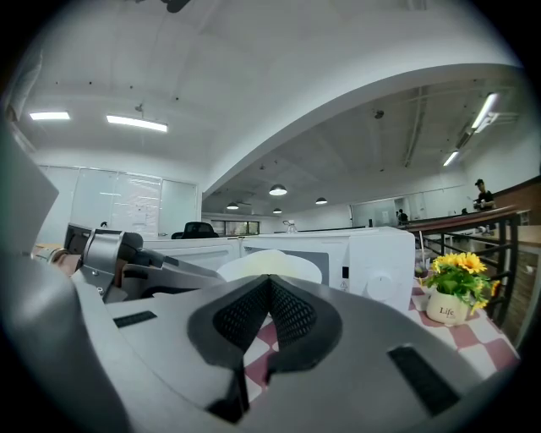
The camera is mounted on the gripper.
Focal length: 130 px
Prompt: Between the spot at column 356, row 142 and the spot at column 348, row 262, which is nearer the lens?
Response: The spot at column 348, row 262

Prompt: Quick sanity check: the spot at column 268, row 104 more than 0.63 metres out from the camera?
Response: Yes

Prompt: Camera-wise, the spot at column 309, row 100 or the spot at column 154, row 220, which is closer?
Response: The spot at column 309, row 100

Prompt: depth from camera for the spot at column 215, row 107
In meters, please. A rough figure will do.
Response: 2.1 metres

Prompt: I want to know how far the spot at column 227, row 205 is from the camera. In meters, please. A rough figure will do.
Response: 5.6 metres

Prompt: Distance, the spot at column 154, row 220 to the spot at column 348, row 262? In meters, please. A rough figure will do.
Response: 3.7 metres

